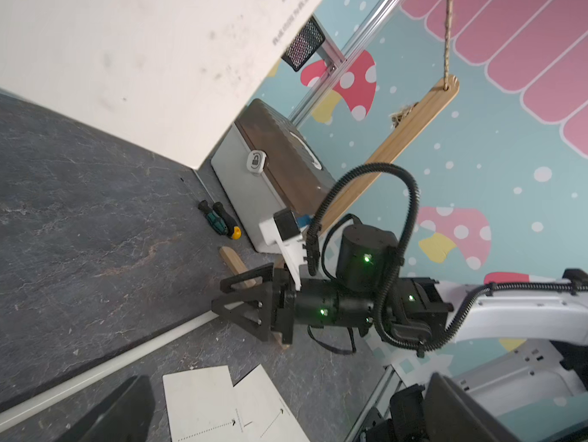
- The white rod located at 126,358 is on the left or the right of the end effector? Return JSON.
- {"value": "left"}
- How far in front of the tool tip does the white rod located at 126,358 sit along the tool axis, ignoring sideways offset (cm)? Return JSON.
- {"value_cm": 17.2}
